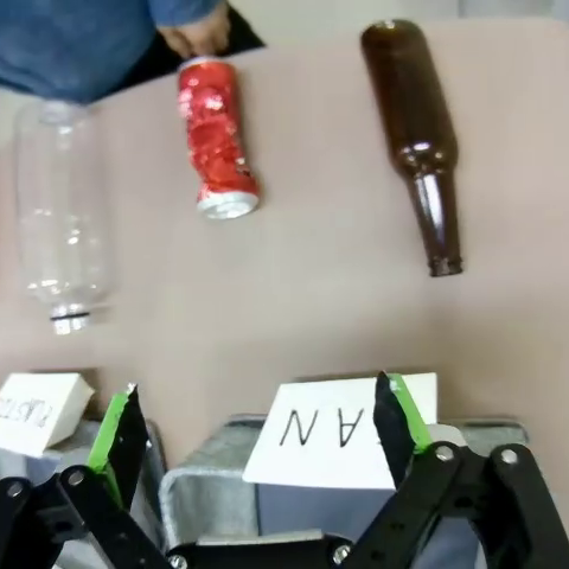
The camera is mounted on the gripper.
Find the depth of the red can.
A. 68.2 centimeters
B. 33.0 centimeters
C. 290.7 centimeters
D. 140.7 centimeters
B
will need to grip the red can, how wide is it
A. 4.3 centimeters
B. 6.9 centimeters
A
